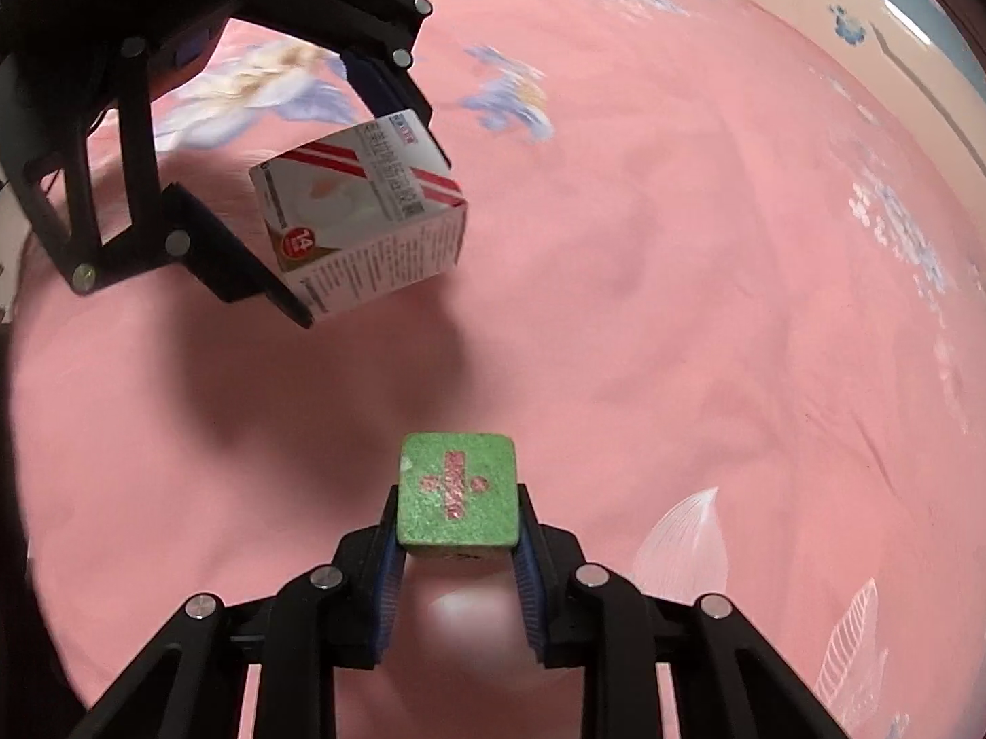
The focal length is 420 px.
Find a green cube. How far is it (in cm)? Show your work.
Location: (459, 481)
Endpoints: (399, 494), (517, 496)
Apparent span = sqrt((517 - 399)^2 + (496 - 494)^2) = 118 px
Real span: about 2.8 cm
Distance from the camera = focal length * real span / apparent span = 420 * 2.8 / 118 = 10.0 cm
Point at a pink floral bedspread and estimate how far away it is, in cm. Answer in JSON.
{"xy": [719, 295], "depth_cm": 18.1}
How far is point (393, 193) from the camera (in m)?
0.10
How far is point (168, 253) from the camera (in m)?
0.08
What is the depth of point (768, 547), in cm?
14.0
